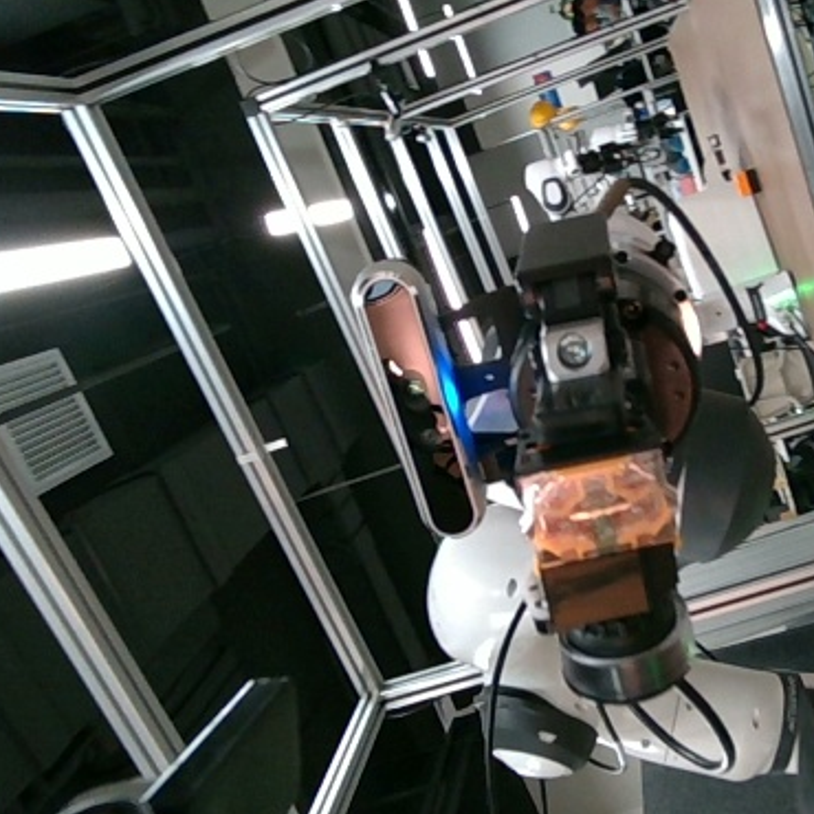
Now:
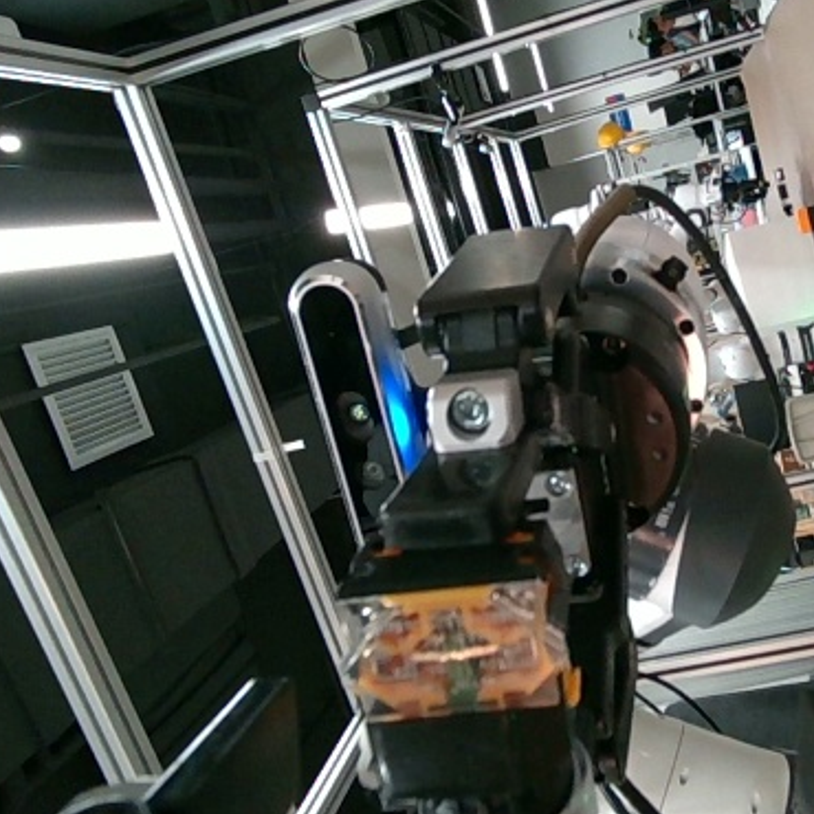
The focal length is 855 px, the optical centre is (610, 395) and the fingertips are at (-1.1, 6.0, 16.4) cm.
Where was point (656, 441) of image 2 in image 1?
[675, 385]
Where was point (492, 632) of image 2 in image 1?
[627, 492]
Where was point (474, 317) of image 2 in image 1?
[561, 282]
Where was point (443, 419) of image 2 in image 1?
[555, 357]
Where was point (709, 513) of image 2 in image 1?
[702, 462]
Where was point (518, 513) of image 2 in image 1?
[628, 414]
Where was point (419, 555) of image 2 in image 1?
[566, 446]
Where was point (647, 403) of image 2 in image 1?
[666, 355]
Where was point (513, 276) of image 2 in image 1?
[587, 249]
